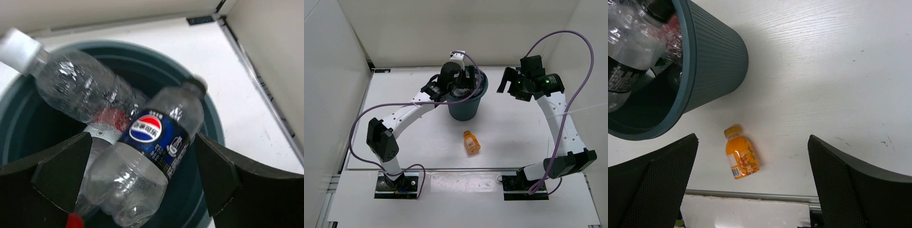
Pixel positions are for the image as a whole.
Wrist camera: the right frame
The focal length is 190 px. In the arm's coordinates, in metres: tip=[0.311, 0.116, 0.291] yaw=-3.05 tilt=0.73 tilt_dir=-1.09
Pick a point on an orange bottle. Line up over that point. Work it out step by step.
Orange bottle: pixel (741, 154)
Where the gripper would land: (798, 98)
Offset right in the image: about -0.114 m
Offset up in the image: about -0.124 m
Image right, in the arm's axes = (cos(yaw), sin(yaw)) = (cos(-3.05), sin(-3.05)) = (-0.996, -0.091)
Image up, in the arm's axes = (-sin(yaw), cos(yaw)) = (0.091, -0.996)
Move = offset right * image right + offset up * image up = -0.114 * (-0.996, -0.091) + (-0.124) * (0.091, -0.996) = (0.102, 0.134) m
Goal = tip + move = (0.311, 0.116) + (0.102, 0.134) = (0.413, 0.250) m
Length of the move = sqrt(0.102^2 + 0.134^2) = 0.168 m
Lined up to begin with (within 0.02 m)? 0.168 >= 0.02, so no
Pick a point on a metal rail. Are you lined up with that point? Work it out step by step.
Metal rail: pixel (750, 196)
Where the gripper would land: (798, 98)
Offset right in the image: about -0.117 m
Offset up in the image: about -0.273 m
Image right, in the arm's axes = (cos(yaw), sin(yaw)) = (cos(-3.05), sin(-3.05)) = (-0.996, -0.091)
Image up, in the arm's axes = (-sin(yaw), cos(yaw)) = (0.091, -0.996)
Move = offset right * image right + offset up * image up = -0.117 * (-0.996, -0.091) + (-0.273) * (0.091, -0.996) = (0.092, 0.283) m
Goal = tip + move = (0.311, 0.116) + (0.092, 0.283) = (0.403, 0.399) m
Length of the move = sqrt(0.092^2 + 0.283^2) = 0.298 m
Lined up (within 0.02 m)? 0.298 >= 0.02, so no
